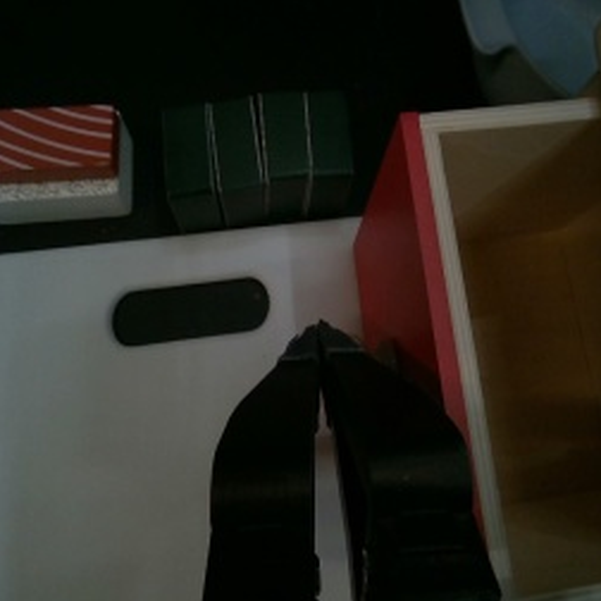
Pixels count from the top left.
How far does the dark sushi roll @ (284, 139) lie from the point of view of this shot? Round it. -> 19 cm, roughly.
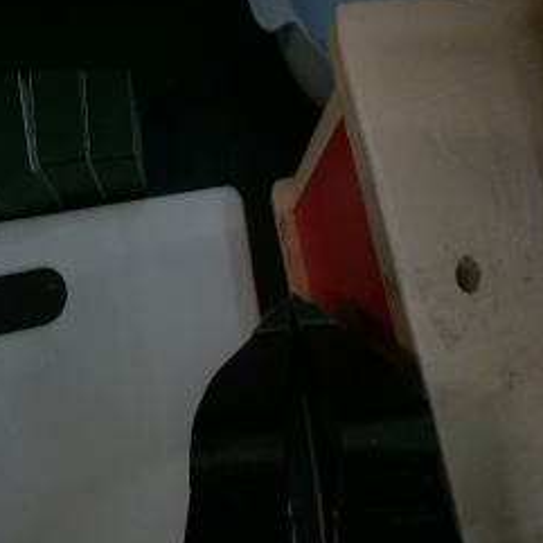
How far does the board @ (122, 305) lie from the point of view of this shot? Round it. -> 19 cm, roughly.
